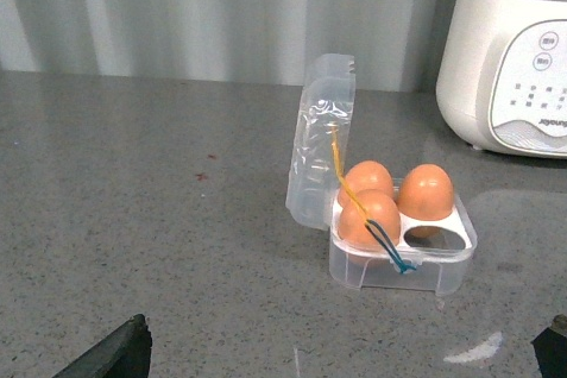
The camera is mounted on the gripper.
Input: Hey, is the egg at (x=369, y=175) within 300 mm of your fingertips right now? Return a boolean.
Output: True
